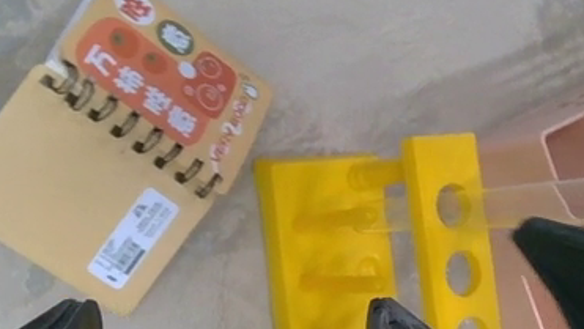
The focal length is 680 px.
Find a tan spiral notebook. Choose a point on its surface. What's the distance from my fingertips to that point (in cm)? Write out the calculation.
Where the fingertips would meet: at (231, 314), depth ≈ 14.8 cm
Tan spiral notebook: at (96, 170), depth ≈ 31.6 cm
Forward = object depth − fingertip depth = 31.6 − 14.8 = 16.8 cm
Right of the fingertips ≈ -7.2 cm
Down from the fingertips ≈ -3.9 cm
Total distance = √(forward² + right² + down²) = √(16.8² + (-7.2)² + (-3.9)²) = 18.7 cm
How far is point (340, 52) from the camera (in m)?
0.410
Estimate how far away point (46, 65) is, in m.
0.298
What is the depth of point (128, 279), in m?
0.332
